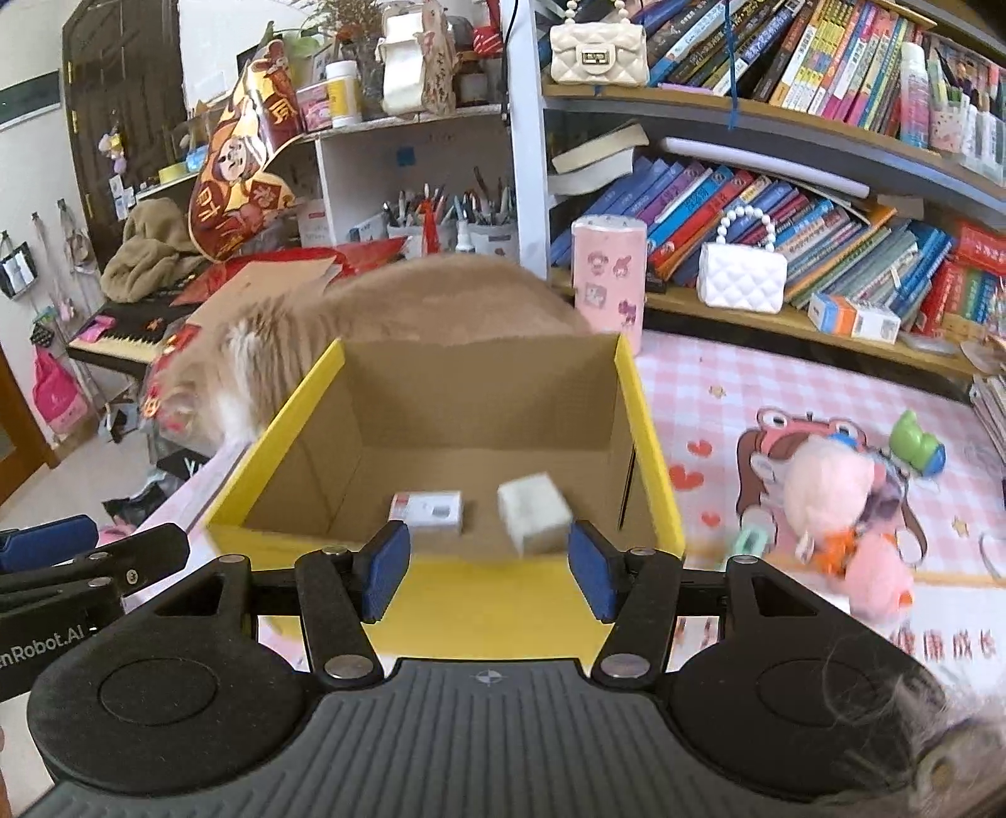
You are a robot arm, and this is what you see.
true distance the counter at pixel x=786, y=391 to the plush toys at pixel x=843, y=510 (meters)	0.256
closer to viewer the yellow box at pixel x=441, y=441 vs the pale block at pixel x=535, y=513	pale block
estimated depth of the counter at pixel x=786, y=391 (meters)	0.481
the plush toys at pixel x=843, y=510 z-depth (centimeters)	26.7
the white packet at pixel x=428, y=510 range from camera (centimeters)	35.6
